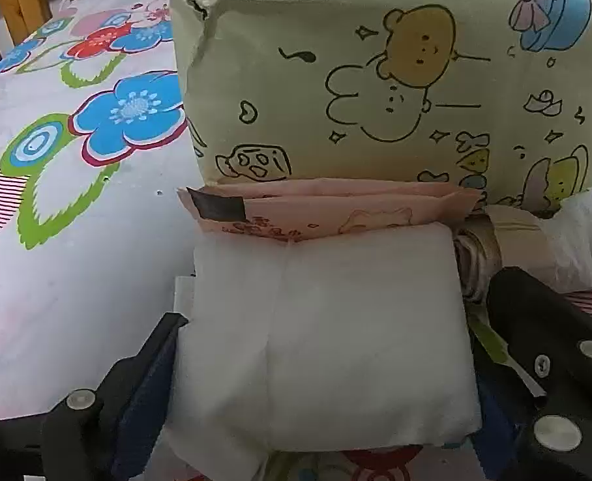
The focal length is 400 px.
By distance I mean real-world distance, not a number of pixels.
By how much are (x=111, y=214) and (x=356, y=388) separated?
0.13 m

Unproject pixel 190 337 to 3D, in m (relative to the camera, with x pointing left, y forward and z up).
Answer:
(0.028, 0.101, -0.026)

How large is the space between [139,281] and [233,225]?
0.155ft

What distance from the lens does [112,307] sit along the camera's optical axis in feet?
0.44

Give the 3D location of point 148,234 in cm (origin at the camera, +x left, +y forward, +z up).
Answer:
(6.0, 15.6, 0.2)

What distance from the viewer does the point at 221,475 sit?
0.299 ft

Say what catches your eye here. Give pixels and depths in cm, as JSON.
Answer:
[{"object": "white soft pack", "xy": [328, 333], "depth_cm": 9.5}, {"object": "pink packet", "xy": [328, 209], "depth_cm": 11.9}, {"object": "yellow-green cartoon fabric box", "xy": [426, 72], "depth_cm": 9.4}, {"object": "flowered bed sheet", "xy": [2, 281], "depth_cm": 14.2}]

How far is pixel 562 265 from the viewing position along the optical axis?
0.12 metres

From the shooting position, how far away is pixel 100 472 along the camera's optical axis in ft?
0.19

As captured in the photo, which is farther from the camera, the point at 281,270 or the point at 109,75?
the point at 109,75

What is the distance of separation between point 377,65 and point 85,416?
10.5 cm

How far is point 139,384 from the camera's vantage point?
0.08m

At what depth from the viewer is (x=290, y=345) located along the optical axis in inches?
3.68

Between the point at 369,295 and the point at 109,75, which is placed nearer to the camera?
the point at 369,295

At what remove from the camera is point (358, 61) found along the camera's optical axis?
0.09 metres

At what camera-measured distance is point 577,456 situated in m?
0.04

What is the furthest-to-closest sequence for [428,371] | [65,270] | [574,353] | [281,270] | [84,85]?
[84,85], [65,270], [281,270], [428,371], [574,353]
